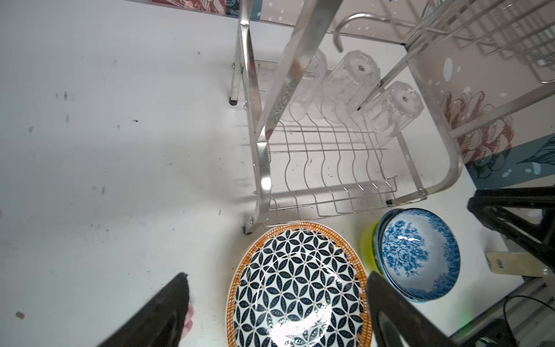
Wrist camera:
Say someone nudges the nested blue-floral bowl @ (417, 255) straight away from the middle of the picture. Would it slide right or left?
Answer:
right
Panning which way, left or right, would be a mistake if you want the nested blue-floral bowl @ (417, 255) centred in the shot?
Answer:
left
